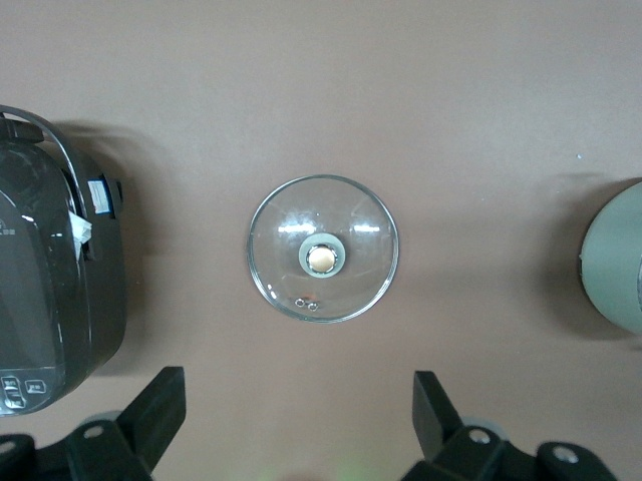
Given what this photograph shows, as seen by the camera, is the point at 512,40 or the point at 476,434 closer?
the point at 476,434

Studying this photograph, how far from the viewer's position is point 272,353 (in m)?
0.655

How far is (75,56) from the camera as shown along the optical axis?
1.898ft

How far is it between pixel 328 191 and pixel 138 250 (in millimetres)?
320

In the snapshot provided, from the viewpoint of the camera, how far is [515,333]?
64.7cm

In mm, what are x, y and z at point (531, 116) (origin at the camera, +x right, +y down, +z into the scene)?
(317, -196, 591)

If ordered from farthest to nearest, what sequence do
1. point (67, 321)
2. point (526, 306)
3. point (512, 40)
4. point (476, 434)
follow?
point (526, 306)
point (512, 40)
point (67, 321)
point (476, 434)

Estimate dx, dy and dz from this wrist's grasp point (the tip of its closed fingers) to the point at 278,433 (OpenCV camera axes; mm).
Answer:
(-70, 269, 515)

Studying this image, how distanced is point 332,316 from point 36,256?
41.0cm

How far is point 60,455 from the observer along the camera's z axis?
0.102 m

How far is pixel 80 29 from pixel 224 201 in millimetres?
327

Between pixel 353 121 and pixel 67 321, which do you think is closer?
pixel 67 321

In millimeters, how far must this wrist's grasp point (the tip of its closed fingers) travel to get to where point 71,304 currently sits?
427

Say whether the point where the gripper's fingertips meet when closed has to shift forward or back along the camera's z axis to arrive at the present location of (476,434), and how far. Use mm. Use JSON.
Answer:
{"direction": "back", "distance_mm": 58}

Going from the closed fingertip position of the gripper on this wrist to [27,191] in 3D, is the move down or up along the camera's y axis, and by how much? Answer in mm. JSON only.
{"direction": "up", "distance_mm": 124}

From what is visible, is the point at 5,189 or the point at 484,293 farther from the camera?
the point at 484,293

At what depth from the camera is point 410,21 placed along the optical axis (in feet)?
1.870

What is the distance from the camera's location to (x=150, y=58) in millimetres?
579

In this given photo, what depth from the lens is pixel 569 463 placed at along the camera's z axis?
0.305ft

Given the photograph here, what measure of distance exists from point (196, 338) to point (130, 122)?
0.359m

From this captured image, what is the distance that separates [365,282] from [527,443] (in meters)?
0.414

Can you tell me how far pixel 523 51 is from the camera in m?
0.576

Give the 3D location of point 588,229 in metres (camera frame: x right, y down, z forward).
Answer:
(0.422, -0.024, 0.615)

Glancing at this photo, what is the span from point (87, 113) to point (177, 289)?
0.304 metres

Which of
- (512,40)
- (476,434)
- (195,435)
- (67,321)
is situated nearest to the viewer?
(476,434)

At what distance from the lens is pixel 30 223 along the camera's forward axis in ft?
1.426

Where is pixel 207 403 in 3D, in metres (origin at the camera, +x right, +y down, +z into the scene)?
(-0.203, 0.275, 0.671)
